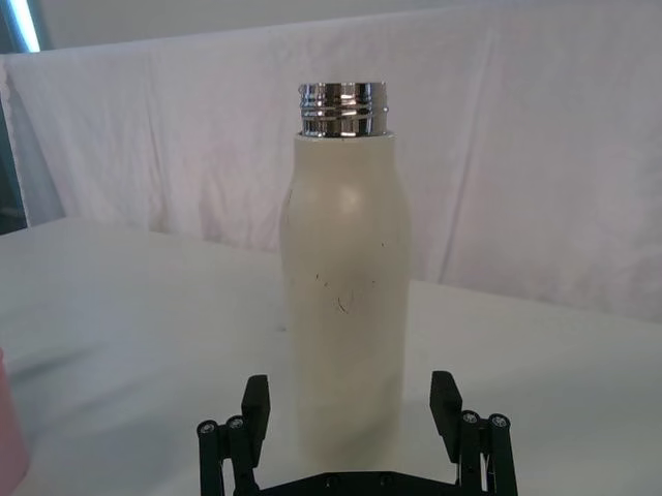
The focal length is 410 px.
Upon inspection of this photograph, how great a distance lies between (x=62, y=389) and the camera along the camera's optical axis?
333mm

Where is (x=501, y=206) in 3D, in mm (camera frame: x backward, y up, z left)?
(-480, 57, -197)

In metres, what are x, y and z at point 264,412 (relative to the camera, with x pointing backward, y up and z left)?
(-0.158, -0.062, 0.027)

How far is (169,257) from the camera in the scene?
59.8 cm

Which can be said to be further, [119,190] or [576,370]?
[119,190]

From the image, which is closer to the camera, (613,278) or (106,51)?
(613,278)

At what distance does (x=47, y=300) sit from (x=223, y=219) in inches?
11.43

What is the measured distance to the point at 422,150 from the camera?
1.634ft

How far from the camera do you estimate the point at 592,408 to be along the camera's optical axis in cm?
29.8

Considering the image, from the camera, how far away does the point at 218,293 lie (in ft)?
1.599

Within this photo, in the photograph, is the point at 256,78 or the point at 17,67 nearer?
the point at 256,78

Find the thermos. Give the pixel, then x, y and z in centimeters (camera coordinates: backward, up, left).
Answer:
(345, 300), at (-18.4, -2.1, -0.5)

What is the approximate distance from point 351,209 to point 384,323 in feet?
0.196

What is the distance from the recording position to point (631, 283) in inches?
17.78

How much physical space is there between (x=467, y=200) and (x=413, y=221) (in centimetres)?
7.3

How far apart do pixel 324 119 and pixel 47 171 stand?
3.136ft

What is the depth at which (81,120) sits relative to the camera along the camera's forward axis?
2.543ft

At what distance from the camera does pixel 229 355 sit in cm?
37.0
